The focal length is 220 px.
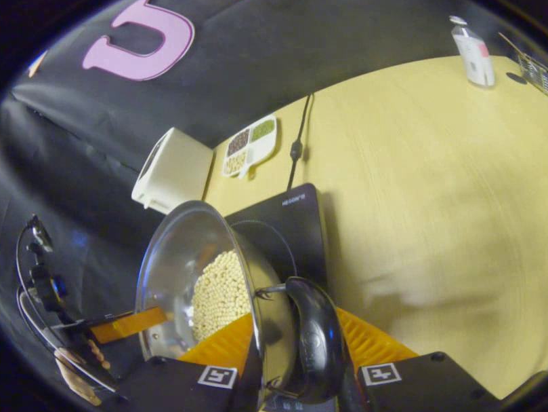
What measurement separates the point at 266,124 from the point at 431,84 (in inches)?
15.46

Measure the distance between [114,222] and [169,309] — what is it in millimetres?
587

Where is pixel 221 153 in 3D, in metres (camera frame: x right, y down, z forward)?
(-0.155, -0.177, 0.610)

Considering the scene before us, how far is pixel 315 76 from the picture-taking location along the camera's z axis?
0.416 metres

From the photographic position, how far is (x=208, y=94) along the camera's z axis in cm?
45.3

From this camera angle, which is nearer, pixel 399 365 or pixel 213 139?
pixel 399 365

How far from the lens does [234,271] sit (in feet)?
0.715

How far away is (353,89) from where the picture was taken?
0.393m

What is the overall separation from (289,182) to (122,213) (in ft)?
2.217

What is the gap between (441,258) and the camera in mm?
184

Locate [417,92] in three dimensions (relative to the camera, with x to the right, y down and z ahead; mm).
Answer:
(258, -250, 288)

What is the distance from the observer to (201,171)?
572mm

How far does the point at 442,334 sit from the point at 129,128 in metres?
0.840

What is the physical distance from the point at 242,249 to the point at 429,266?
0.206 meters

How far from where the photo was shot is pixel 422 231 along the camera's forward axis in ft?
0.696

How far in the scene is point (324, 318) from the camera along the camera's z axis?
92 mm

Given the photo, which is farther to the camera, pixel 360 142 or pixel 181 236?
pixel 360 142

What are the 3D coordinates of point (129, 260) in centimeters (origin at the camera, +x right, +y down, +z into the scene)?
(-54.0, 21.0, 65.1)

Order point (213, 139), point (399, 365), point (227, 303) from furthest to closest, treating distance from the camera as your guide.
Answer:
1. point (213, 139)
2. point (227, 303)
3. point (399, 365)

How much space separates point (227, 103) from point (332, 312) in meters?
0.555

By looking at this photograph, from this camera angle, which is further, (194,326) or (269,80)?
(269,80)

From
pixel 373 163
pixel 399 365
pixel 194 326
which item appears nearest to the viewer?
pixel 399 365

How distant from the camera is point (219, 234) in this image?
24.1 cm
